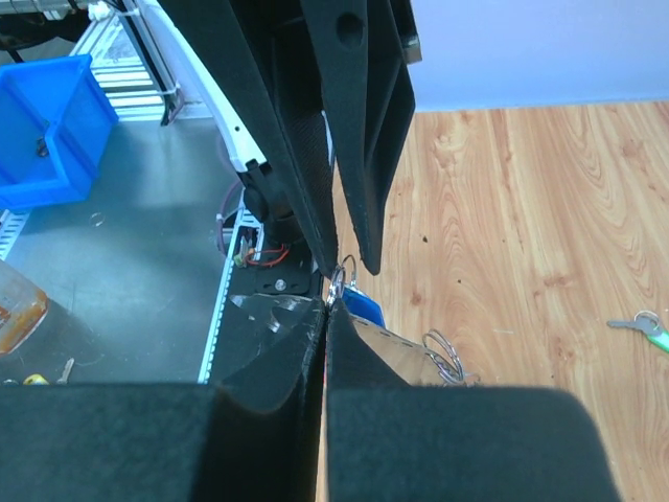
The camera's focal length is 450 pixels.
<question>what depth is the green key located at 662,337 at
A) 47 centimeters B) 24 centimeters</question>
<answer>A</answer>
<question>What is the depth separation between the surface at 282,321 and the blue bin located at 32,130, the farther of the two?
A) 23 centimeters B) 38 centimeters C) 13 centimeters D) 8 centimeters</question>
<answer>A</answer>
<question>Work out how far the surface at 310,214 is from the camera's viewpoint.
A) 27 centimeters B) 16 centimeters C) 48 centimeters D) 85 centimeters</question>
<answer>B</answer>
<question>is the surface at 51,242 behind the surface at 189,117 depth-wise
A) No B) Yes</question>
<answer>A</answer>
<question>Need depth of the surface at 531,322 from the camera.
A) 51 centimeters B) 25 centimeters C) 6 centimeters D) 12 centimeters</question>
<answer>A</answer>
<question>From where this photo was taken, how far away is the surface at 545,340?
A) 93 centimeters B) 49 centimeters C) 26 centimeters D) 177 centimeters</question>
<answer>B</answer>
<question>Camera-to-surface at 539,346 range?
A) 32 centimeters B) 21 centimeters C) 49 centimeters</question>
<answer>C</answer>
<question>distance between the green key located at 662,337 and the surface at 539,346?
A) 2 centimeters B) 13 centimeters C) 7 centimeters D) 4 centimeters</question>
<answer>B</answer>
